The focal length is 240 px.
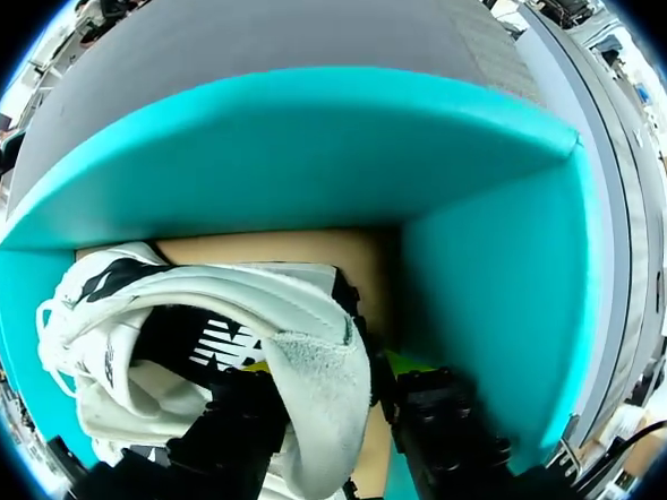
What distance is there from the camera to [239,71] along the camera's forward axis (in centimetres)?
16.9

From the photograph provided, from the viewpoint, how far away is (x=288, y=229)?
15.0 centimetres

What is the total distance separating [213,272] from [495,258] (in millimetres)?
102

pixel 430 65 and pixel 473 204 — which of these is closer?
pixel 473 204

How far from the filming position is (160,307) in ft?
0.298

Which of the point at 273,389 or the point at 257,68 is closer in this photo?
the point at 273,389

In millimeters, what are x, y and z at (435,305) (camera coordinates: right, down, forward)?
(48, 26, 105)

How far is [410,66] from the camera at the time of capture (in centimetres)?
17.1

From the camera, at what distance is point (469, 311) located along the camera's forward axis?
75 mm

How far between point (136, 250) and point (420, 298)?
0.191m

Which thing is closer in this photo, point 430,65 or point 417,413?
point 417,413

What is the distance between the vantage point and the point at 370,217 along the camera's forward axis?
0.397ft

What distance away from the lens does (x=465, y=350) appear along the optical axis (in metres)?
0.075

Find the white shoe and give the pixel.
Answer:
[301,310]

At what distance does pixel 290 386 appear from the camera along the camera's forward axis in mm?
60

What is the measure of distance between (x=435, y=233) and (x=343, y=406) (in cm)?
8.3

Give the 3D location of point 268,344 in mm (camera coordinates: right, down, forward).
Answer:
(-20, 29, 69)

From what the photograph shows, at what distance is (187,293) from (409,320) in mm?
123
